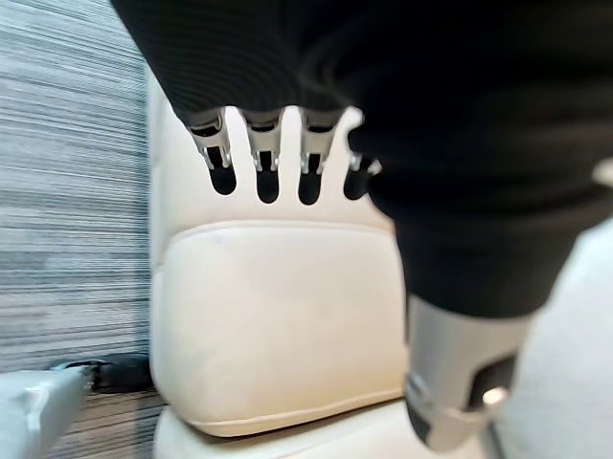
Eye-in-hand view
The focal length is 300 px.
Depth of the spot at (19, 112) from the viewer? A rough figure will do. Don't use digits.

Fifty-eight centimetres

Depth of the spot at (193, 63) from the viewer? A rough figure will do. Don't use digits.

Seven centimetres

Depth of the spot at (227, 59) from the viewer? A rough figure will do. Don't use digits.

Six centimetres

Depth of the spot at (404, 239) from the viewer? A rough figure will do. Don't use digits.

Six centimetres

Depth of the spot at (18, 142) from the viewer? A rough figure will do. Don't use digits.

Fifty-seven centimetres

